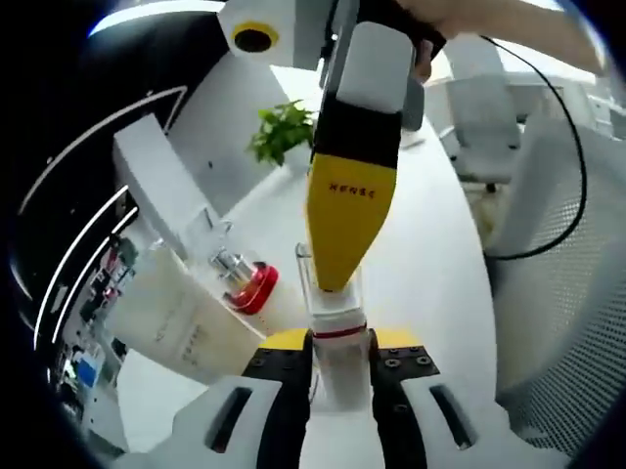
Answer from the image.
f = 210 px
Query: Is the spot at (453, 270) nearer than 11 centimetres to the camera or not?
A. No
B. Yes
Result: A.
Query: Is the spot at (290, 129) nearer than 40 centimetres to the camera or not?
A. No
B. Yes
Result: A.
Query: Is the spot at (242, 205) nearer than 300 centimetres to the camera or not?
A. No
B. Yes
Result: B.
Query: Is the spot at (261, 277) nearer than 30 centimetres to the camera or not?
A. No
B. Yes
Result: B.
